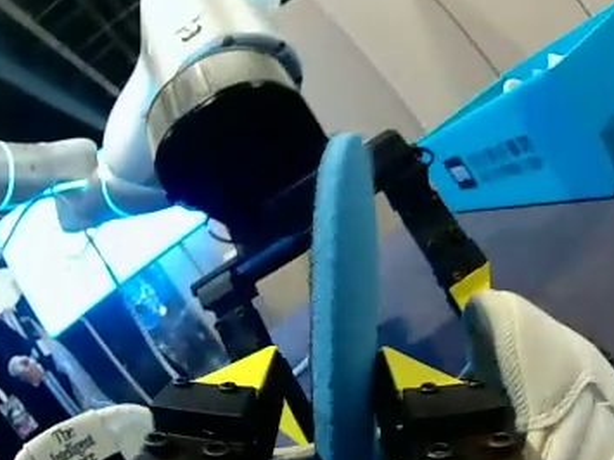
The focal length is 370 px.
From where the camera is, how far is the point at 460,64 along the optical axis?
5.897 ft

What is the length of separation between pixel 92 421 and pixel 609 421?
0.180m

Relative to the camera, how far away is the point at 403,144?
156mm

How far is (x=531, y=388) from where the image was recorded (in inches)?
2.95

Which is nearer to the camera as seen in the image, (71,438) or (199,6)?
(71,438)

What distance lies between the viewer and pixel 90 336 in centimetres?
159.5

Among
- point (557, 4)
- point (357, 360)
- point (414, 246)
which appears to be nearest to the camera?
point (357, 360)

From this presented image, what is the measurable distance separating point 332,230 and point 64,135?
21.903ft

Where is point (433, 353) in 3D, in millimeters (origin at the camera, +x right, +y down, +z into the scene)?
(114, 114, 306)

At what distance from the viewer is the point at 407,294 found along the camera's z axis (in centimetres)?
46.2

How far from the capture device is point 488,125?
37.8cm

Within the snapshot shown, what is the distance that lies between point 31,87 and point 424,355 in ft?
19.046

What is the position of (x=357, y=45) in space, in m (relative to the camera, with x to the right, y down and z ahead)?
(0.242, -0.925, 1.653)

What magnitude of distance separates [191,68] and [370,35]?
184.6 cm

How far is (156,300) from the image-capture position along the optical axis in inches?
77.28

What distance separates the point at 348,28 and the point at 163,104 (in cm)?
182.0

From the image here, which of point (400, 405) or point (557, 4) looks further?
point (557, 4)

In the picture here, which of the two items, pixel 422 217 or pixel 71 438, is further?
pixel 422 217

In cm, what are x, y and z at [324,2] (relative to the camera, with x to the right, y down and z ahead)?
(7.4, -117.9, 162.8)

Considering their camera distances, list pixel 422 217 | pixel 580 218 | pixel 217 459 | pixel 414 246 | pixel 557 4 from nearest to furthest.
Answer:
1. pixel 217 459
2. pixel 422 217
3. pixel 580 218
4. pixel 414 246
5. pixel 557 4

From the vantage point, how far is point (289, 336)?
676 mm

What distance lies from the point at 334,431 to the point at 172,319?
6.951ft

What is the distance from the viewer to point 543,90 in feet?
0.878
